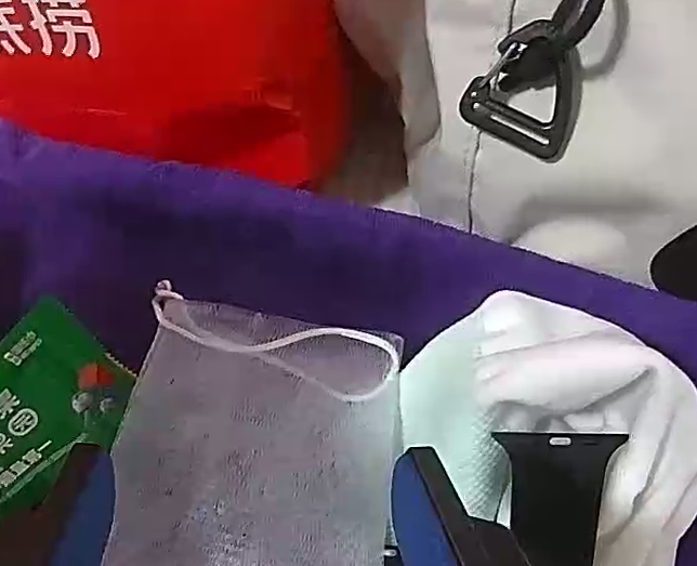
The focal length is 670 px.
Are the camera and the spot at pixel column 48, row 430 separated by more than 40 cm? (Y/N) N
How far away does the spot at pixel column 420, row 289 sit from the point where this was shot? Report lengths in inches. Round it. 9 in
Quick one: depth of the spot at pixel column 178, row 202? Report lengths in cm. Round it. 23 cm
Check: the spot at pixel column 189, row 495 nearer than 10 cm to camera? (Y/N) N
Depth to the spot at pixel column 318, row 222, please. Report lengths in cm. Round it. 22 cm
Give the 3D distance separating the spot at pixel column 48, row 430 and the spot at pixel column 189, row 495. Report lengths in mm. 55 mm
